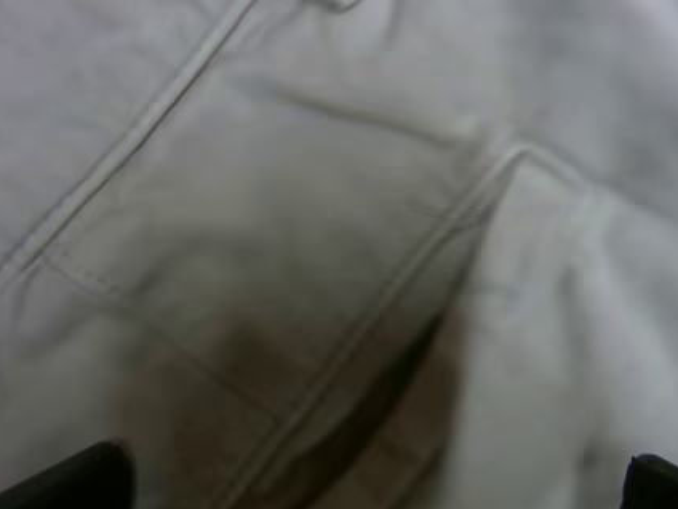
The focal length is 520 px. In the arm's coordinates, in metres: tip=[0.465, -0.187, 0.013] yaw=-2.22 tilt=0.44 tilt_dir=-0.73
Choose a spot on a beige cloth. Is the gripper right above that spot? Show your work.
Beige cloth: at (192, 181)
Going straight down, the gripper lands at: (372, 442)
Gap right in the image ≈ -0.040 m
Gap up in the image ≈ 0.055 m
Image right, in the arm's axes = (cos(yaw), sin(yaw)) = (cos(-2.22), sin(-2.22)) = (-0.605, -0.797)
Image up, in the arm's axes = (-sin(yaw), cos(yaw)) = (0.797, -0.605)
Move = gap right * image right + gap up * image up = -0.040 * (-0.605, -0.797) + 0.055 * (0.797, -0.605) = (0.068, -0.001) m
Target = tip + move = (0.465, -0.187) + (0.068, -0.001) = (0.533, -0.188) m
Length of the move = sqrt(0.068^2 + (-0.001)^2) = 0.068 m
Lined up (within 0.02 m)? 0.068 >= 0.02, so no
